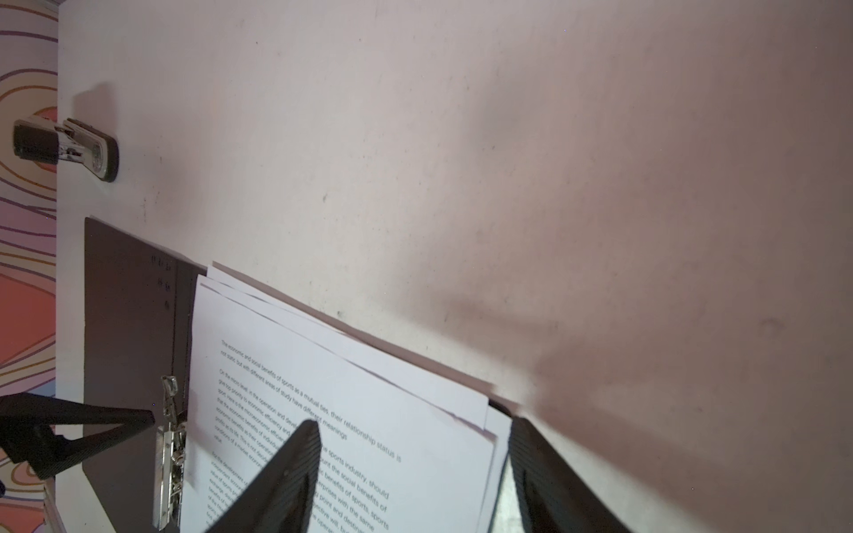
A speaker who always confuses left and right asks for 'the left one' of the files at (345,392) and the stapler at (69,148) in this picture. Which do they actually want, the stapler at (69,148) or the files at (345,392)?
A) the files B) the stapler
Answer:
A
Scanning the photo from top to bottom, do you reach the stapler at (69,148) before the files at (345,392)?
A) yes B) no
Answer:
A
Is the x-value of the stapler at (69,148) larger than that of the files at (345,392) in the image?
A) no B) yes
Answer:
A
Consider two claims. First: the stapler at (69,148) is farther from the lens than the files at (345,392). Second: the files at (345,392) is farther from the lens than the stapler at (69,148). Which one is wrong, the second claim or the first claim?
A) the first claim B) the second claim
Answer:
B
